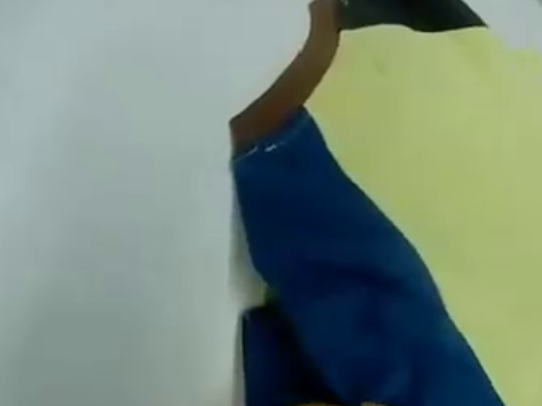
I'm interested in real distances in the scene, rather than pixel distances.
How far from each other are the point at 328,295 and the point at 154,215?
73mm

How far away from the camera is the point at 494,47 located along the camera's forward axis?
0.821ft

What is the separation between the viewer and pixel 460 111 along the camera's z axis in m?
0.20

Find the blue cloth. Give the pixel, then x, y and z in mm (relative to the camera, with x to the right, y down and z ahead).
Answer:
(350, 277), at (29, 27, 119)

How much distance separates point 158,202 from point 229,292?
0.04 m

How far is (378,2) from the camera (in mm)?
213

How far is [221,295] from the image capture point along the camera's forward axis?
0.407 ft

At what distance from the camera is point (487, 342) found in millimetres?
140

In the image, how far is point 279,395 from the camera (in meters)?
0.11

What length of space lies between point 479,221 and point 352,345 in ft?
0.38

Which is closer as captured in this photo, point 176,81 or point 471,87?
point 176,81

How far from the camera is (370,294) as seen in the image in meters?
0.12

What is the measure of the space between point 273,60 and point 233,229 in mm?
96

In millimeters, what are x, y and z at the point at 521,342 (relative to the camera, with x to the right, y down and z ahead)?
(142, 79, 146)

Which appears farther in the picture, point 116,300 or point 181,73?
point 181,73

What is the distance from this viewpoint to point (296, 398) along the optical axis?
4.14 inches

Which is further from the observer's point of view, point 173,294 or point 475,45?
point 475,45

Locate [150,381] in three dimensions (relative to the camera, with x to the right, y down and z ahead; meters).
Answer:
(-0.046, 0.061, 0.106)
